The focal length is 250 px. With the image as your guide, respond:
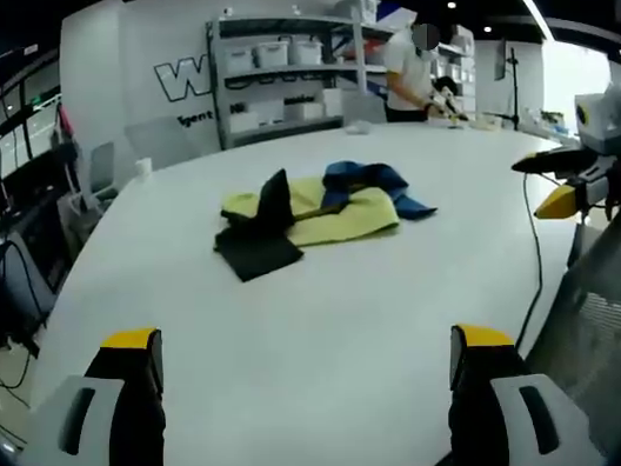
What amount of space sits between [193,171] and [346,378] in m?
0.84

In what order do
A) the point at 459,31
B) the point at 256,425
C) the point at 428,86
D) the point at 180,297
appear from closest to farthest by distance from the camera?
the point at 256,425 < the point at 180,297 < the point at 428,86 < the point at 459,31

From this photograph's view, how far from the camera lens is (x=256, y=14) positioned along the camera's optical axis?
1556 millimetres

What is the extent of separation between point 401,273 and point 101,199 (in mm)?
2218

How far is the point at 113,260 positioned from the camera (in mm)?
340

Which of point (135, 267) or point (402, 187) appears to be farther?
point (402, 187)

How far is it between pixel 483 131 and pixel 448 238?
4.493 ft

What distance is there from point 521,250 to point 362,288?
249mm

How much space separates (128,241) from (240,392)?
39.0 centimetres

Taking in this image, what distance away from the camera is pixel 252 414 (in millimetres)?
149

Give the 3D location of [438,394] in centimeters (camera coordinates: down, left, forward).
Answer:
(12.6, -9.7, 14.4)

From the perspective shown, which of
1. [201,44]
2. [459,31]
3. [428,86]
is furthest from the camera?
[459,31]

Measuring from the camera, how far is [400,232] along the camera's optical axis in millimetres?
348

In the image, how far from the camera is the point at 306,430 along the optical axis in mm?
138

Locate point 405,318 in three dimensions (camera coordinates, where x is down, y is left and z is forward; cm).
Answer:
(8.3, -9.0, 21.8)

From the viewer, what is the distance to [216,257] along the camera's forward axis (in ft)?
1.10

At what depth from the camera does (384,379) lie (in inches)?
6.59

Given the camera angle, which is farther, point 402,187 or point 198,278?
point 402,187

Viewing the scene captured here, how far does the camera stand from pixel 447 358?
17.0 cm

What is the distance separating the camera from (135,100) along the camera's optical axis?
181.5 cm

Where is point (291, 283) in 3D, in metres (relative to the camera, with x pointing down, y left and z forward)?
(0.057, 0.022, 0.280)

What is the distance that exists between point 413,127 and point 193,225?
48.78 inches

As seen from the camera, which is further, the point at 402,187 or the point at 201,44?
the point at 201,44
